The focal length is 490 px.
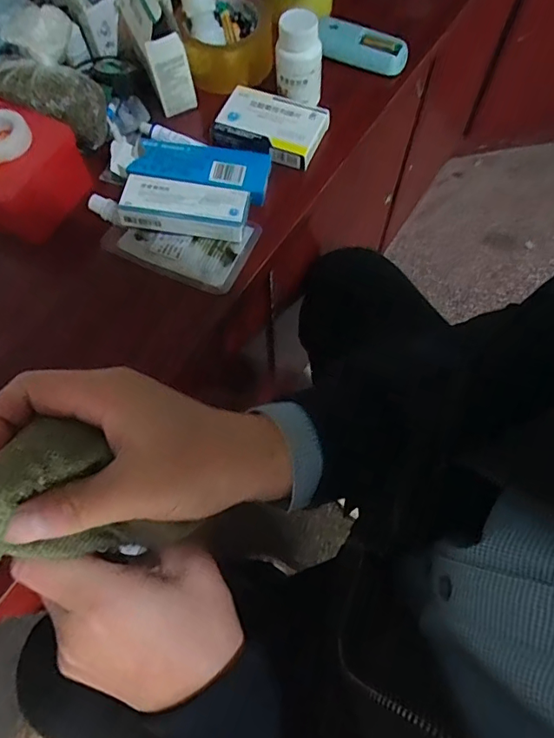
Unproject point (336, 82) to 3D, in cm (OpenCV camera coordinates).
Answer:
(6.9, -33.3, 57.2)

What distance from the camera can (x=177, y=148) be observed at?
1.514 ft

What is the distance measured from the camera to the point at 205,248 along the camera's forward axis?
44.0 centimetres

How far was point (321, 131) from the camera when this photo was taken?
48.1 centimetres

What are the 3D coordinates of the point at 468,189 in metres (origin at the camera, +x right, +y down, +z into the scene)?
(0.468, -0.438, 1.202)

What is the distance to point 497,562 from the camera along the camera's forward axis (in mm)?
233

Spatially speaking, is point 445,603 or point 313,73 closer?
point 445,603

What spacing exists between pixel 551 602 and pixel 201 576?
160 millimetres

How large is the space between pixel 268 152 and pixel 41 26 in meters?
0.23

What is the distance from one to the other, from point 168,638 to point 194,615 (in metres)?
0.01

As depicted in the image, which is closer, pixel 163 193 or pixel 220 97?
pixel 163 193

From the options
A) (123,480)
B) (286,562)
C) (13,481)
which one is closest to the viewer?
(13,481)

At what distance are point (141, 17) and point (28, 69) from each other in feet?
0.37

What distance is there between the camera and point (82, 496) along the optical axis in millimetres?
219

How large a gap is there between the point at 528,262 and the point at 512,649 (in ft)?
3.70

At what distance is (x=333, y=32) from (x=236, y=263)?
1.014 feet

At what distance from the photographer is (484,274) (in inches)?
45.50

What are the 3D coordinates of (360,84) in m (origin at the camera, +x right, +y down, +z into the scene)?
(0.096, -0.325, 0.562)

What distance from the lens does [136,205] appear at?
42.7 cm

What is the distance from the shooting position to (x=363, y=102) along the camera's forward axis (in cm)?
59.8

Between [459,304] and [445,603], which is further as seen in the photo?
[459,304]

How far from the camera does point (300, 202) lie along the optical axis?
19.09 inches

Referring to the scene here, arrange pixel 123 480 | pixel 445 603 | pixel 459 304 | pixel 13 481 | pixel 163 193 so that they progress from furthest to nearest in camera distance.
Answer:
pixel 459 304
pixel 163 193
pixel 445 603
pixel 123 480
pixel 13 481
